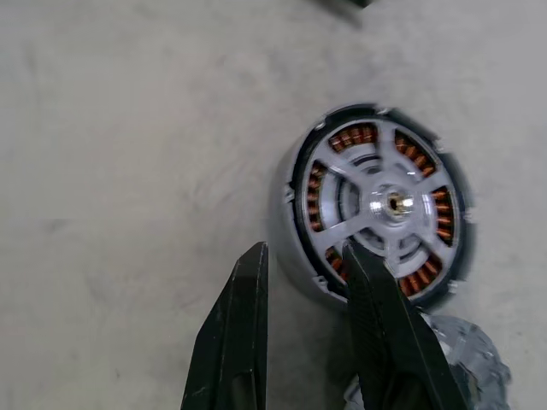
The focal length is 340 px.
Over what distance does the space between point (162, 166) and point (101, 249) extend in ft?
0.13

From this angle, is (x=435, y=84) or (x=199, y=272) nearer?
(x=199, y=272)

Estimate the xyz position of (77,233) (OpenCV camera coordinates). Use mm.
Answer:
(-67, 10, 117)

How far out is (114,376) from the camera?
109 mm

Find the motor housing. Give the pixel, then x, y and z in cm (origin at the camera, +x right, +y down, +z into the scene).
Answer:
[376,209], at (4.2, 0.2, 13.2)

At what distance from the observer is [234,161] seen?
145 mm

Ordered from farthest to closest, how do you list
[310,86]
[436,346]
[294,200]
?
1. [310,86]
2. [294,200]
3. [436,346]

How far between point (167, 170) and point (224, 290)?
0.234 feet

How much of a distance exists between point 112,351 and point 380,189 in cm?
11.4

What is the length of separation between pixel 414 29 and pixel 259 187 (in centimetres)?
15.3

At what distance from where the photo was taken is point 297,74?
169 mm

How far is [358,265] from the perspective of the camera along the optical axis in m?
0.09

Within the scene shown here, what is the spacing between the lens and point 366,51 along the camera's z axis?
0.626ft

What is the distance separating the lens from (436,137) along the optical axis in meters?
0.15

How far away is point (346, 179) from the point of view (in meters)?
0.14

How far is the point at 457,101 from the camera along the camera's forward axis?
0.21 meters

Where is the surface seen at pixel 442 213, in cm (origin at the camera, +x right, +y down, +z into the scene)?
(7.6, 0.5, 14.6)

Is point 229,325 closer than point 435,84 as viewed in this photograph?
Yes
